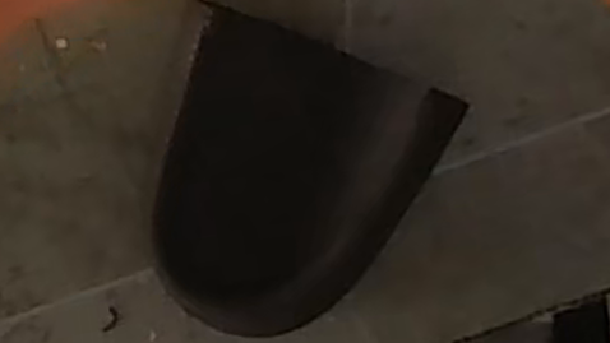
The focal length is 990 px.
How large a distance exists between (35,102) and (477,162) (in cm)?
16.4

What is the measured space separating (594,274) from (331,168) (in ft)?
0.360

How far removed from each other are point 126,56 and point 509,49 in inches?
5.50

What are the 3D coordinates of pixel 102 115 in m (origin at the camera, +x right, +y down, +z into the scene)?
(-0.074, -0.021, 0.364)

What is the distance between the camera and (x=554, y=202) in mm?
367

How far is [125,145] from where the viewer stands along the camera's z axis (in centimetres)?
36.4

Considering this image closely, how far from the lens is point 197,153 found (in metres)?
0.339

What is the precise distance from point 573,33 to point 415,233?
0.306ft

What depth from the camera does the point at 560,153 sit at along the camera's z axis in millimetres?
364

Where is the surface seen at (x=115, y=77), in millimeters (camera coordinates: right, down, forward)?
(-70, -35, 363)

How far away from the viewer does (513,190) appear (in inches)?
14.41

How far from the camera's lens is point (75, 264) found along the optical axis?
371 mm

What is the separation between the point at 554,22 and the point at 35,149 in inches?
7.73

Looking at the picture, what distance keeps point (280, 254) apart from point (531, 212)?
0.096 meters

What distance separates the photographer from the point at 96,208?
36.8 centimetres

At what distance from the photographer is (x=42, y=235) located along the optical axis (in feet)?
1.215

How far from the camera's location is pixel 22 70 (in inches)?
14.30

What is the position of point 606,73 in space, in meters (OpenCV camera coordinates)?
(0.110, -0.036, 0.364)
